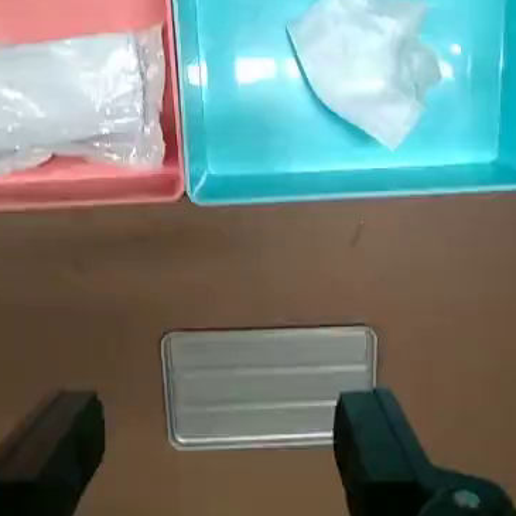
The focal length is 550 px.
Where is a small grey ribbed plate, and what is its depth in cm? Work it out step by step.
Pixel: (266, 382)
Opposite edges: (164, 391), (376, 384)
Span in pixels = sqrt((376 - 164)^2 + (391 - 384)^2) = 212 px
Physical span ≈ 24.0 cm
Depth = focal length * physical span / span in pixels = 550 * 24.0 / 212 = 62.3 cm
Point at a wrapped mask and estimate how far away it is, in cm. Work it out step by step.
Pixel: (43, 102)
Opposite edges: (43, 42), (50, 157)
Span in pixels = sqrt((50 - 43)^2 + (157 - 42)^2) = 115 px
Physical span ≈ 11.0 cm
Depth = focal length * physical span / span in pixels = 550 * 11.0 / 115 = 52.6 cm
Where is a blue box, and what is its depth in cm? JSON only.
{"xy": [365, 185], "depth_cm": 51.0}
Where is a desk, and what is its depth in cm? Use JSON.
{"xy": [506, 308], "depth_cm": 60.1}
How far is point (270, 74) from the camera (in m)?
0.541
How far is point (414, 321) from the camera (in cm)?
60.4
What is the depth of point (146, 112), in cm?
53.6
